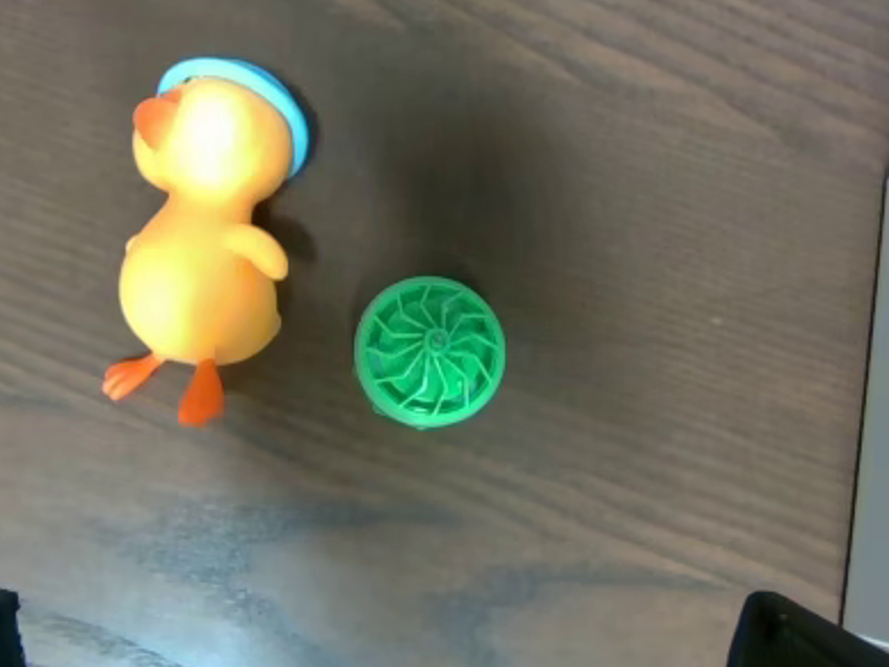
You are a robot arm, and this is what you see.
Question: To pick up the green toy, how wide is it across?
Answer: 0.050 m

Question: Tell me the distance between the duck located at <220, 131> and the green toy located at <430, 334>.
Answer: 0.094 m

